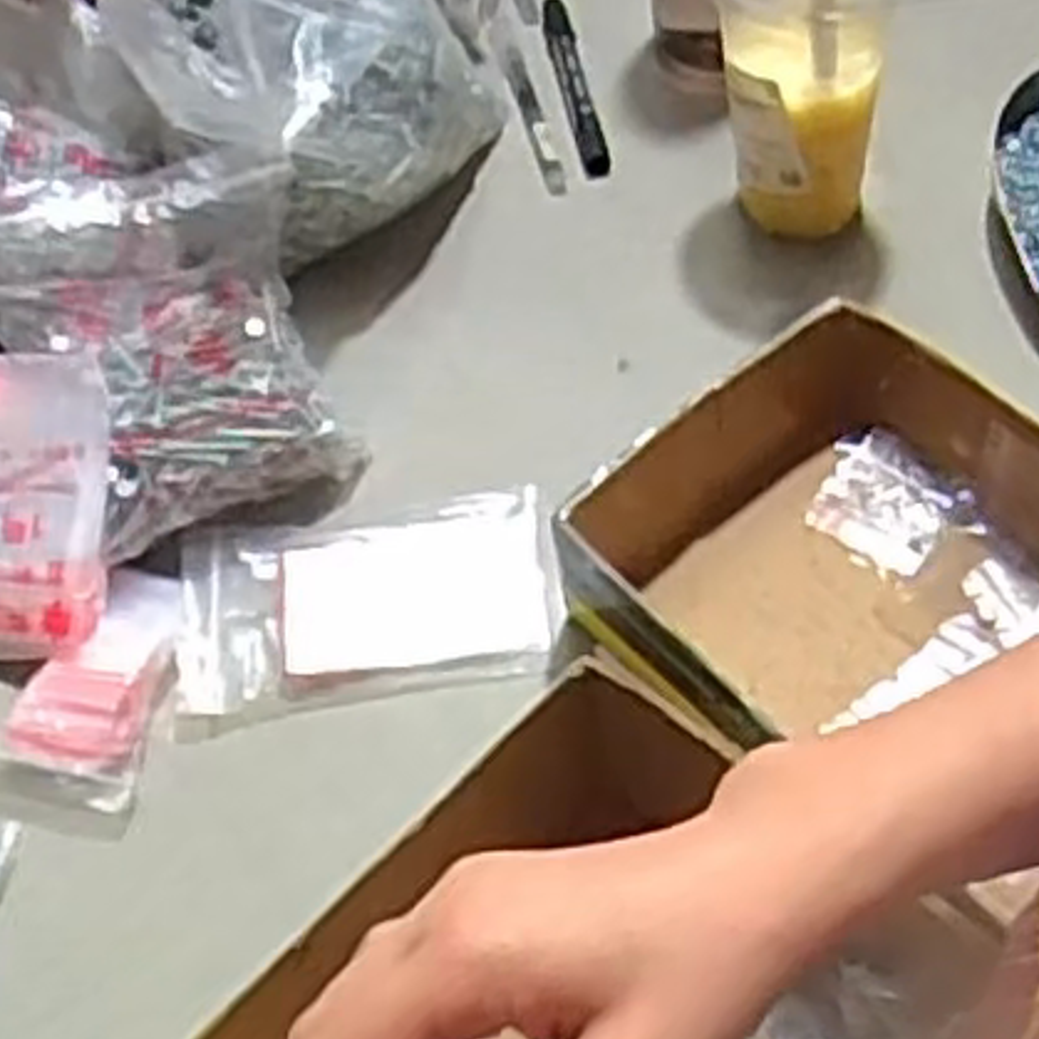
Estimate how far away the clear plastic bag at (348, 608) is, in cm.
70.8
